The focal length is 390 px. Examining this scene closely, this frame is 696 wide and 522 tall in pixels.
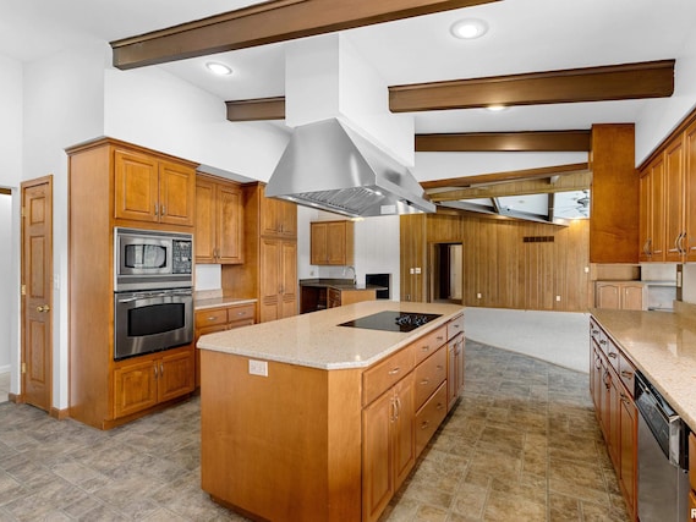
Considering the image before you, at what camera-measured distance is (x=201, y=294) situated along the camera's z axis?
4.49 meters

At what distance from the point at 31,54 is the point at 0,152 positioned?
0.91m

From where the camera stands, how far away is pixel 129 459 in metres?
2.63

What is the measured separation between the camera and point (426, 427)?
2664 millimetres

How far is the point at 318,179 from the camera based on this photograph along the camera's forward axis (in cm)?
244

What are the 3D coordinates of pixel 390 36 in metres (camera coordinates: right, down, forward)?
(0.26, -1.39, 2.42)

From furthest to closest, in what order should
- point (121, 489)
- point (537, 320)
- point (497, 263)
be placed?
point (497, 263) > point (537, 320) > point (121, 489)

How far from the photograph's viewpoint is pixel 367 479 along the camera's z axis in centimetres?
183

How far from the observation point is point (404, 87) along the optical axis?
10.3ft

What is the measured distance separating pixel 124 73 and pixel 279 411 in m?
2.91

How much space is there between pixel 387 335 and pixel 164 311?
2.15 meters

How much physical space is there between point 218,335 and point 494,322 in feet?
25.7

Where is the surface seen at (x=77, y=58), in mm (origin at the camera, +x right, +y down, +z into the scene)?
(-2221, -1666, 3146)

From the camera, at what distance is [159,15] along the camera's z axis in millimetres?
2425

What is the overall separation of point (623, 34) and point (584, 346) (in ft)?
17.5

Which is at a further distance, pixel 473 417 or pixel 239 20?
pixel 473 417

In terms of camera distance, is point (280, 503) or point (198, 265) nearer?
point (280, 503)

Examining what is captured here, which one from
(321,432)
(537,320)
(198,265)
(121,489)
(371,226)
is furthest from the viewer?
(537,320)

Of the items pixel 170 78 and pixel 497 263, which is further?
pixel 497 263

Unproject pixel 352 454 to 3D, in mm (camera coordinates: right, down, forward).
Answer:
(21, 887, 1790)

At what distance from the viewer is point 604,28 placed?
2.28 m

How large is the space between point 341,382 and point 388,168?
172 cm

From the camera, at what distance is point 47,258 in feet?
11.1
